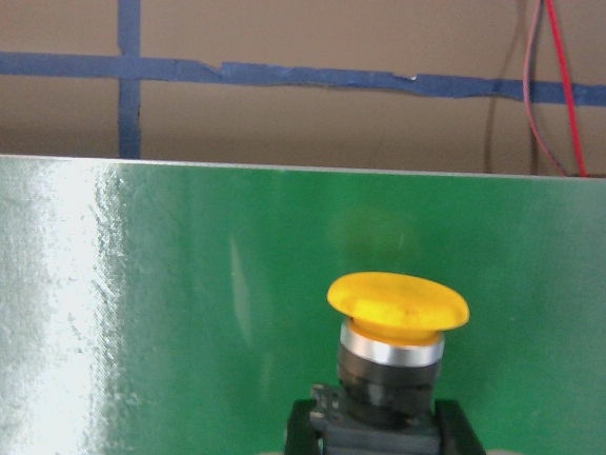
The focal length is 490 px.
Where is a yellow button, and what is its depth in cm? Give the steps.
Location: (398, 310)
Endpoints: (328, 296), (466, 322)
Span in the image = √((466 - 328)² + (322 - 296)²) = 140 px
Actual span ≈ 4.2 cm
Depth = focal length · actual span / span in the image = 490 · 4.2 / 140 = 14.7 cm
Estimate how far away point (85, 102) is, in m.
0.22
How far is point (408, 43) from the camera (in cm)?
22.5
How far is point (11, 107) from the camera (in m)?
0.22
